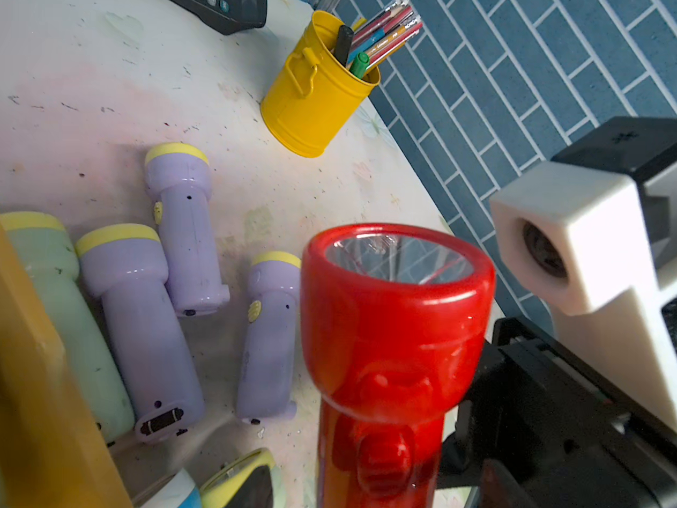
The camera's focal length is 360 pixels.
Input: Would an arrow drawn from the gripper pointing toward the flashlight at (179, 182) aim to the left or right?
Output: left
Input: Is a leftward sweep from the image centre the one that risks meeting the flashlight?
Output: yes
